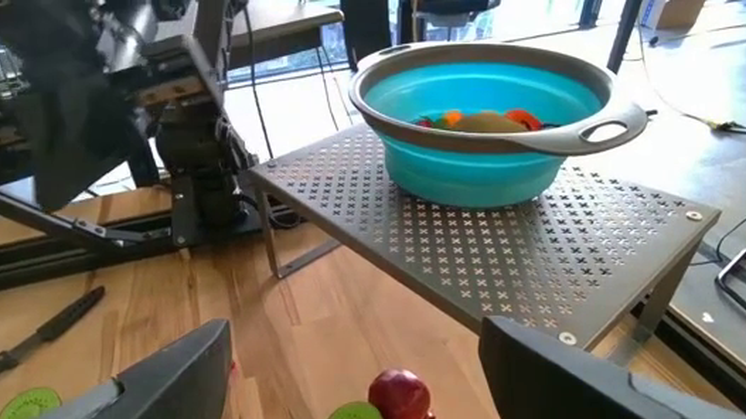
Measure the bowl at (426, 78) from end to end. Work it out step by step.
Real size ~ 16.9 cm
Endpoints: (367, 122), (642, 130)
Apparent size = sqrt((642 - 367)**2 + (130 - 122)**2) = 275 px
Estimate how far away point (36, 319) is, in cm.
49.8
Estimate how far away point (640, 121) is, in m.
0.281
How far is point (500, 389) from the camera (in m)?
0.096
